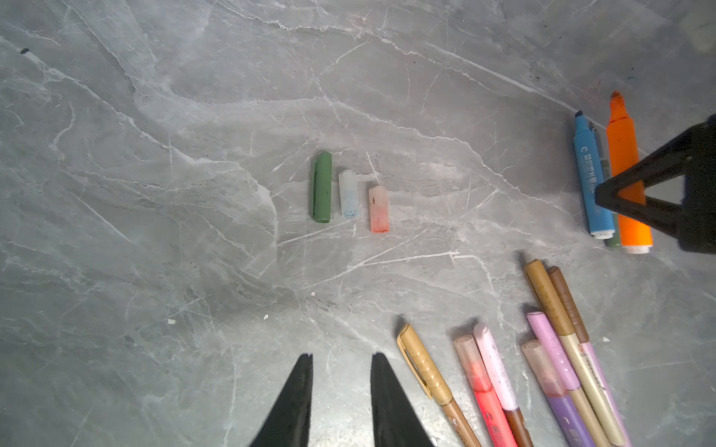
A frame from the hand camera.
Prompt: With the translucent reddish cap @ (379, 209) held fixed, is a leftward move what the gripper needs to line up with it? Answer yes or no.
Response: no

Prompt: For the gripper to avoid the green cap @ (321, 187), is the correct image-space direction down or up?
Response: down

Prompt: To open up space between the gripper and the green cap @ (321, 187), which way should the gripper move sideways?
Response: right

